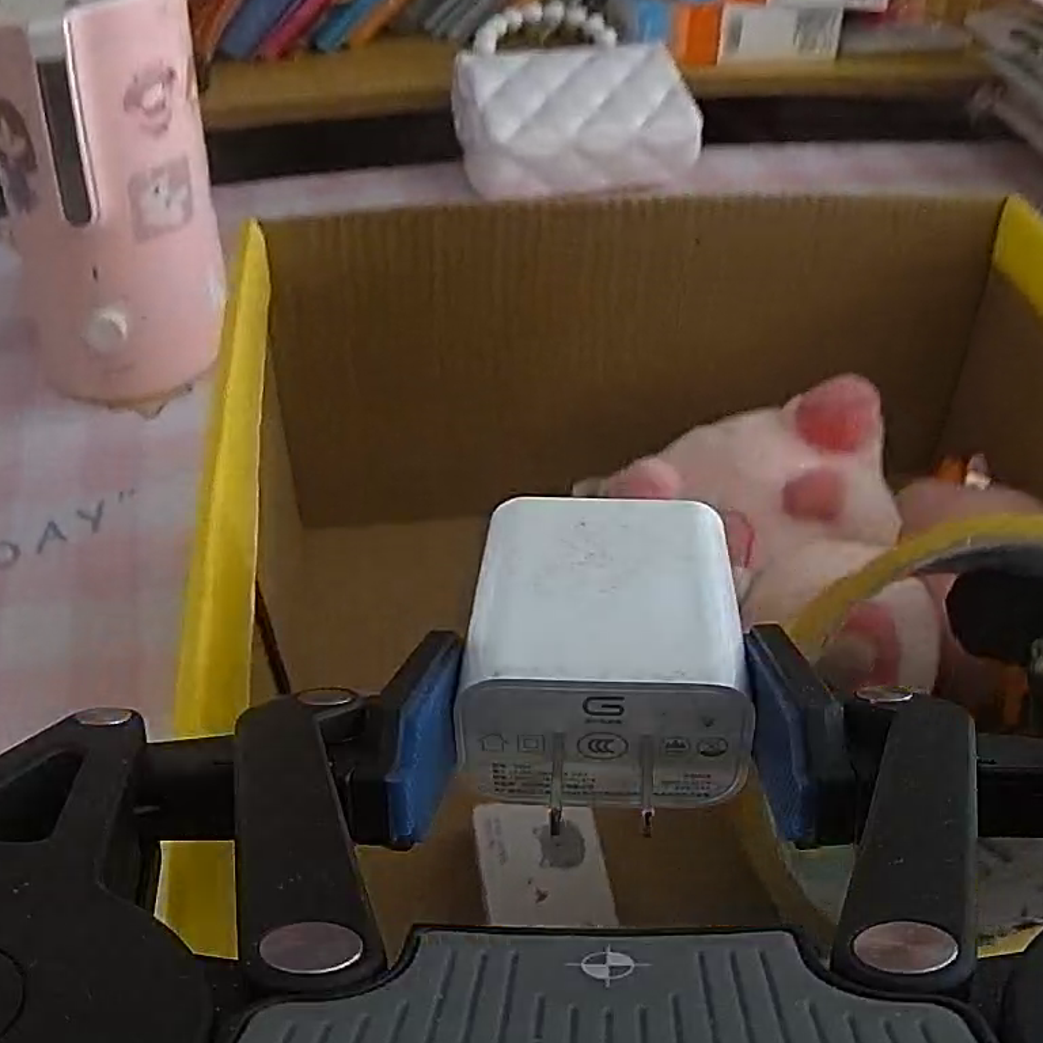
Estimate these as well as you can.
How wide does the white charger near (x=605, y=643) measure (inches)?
Close to 1.4 in.
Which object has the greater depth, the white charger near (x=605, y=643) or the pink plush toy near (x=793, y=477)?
It would be the pink plush toy.
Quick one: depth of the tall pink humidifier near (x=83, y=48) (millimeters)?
The camera is 292 mm from the tall pink humidifier near (x=83, y=48).
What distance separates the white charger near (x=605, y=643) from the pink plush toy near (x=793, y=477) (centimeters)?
Estimated: 14.7 cm.
